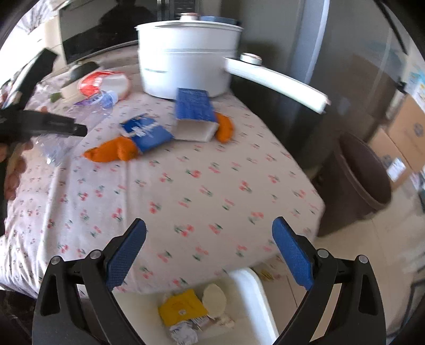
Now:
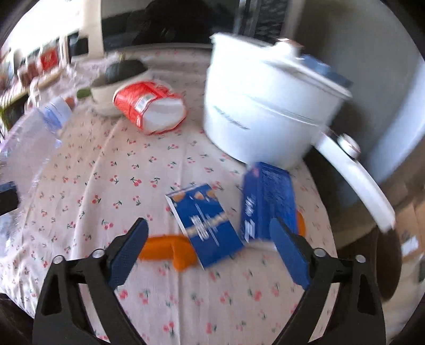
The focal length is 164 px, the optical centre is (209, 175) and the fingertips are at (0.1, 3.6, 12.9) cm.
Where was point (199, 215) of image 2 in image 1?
[138, 126]
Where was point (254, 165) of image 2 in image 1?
[176, 92]
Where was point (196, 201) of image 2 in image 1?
[137, 120]
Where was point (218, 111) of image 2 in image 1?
[147, 70]
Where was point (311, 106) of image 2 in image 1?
[204, 40]
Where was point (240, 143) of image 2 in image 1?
[166, 84]
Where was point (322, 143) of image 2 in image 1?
[228, 64]
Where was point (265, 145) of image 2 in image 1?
[182, 78]
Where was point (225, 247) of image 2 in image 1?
[158, 139]
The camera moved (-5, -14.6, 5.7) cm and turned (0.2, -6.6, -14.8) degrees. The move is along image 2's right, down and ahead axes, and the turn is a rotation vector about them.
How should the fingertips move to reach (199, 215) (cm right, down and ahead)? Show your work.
Match in image 1: (138, 126)
Lens distortion: too large to triangulate
Depth ≈ 18.6 cm
Right of the camera = (x - centre x) * depth / focal length = (199 - 209) * 18.6 / 164 = -1.1 cm
Down from the camera = (y - centre y) * depth / focal length = (215 - 175) * 18.6 / 164 = 4.5 cm
Offset = (right, down, depth) - fingertips = (-1.1, 4.5, 18.6) - (0.1, 3.6, 12.9) = (-1.2, 0.9, 5.7) cm
Between the fingers? no
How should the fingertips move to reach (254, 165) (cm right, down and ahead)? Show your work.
Match in image 1: (176, 92)
Lens distortion: too large to triangulate
Depth ≈ 21.5 cm
Right of the camera ≈ 6.2 cm
Down from the camera ≈ -1.4 cm
Offset = (right, down, depth) - fingertips = (6.2, -1.4, 21.5) - (0.1, 3.6, 12.9) = (6.1, -5.0, 8.6) cm
Between the fingers? no
